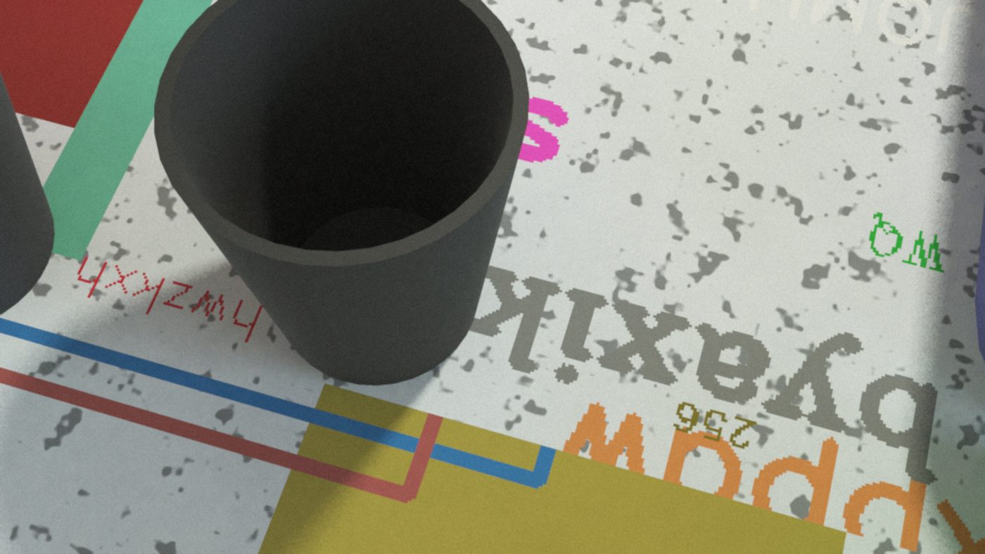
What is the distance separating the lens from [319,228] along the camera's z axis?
317 mm

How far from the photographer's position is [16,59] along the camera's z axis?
34.6cm

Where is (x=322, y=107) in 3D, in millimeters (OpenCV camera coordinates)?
(-38, -38, 287)

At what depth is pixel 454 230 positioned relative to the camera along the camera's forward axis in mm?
229

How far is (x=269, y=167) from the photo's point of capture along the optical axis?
0.29 metres

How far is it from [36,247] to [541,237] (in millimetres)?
122

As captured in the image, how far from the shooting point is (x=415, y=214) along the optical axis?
31.8cm

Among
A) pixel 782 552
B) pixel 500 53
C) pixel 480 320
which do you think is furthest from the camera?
pixel 480 320

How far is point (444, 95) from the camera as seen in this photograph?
0.28 meters

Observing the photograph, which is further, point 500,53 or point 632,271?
point 632,271

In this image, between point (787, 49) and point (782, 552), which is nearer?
point (782, 552)

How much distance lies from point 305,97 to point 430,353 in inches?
2.52

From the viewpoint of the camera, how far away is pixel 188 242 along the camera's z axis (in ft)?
1.05

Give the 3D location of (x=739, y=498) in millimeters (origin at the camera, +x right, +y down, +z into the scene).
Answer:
(56, 50, 289)

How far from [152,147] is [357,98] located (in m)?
0.07

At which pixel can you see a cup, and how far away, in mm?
(350, 166), 305 mm

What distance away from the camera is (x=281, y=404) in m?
0.30

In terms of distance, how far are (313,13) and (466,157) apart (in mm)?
47
